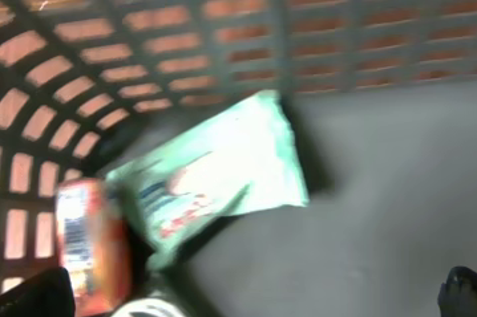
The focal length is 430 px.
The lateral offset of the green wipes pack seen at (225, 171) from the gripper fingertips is 1.6 cm to the left.
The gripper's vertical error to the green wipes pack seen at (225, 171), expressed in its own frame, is 5.6 cm down.
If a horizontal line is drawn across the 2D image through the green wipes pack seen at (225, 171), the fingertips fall below it.
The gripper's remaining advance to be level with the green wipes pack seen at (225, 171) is 15.1 cm.
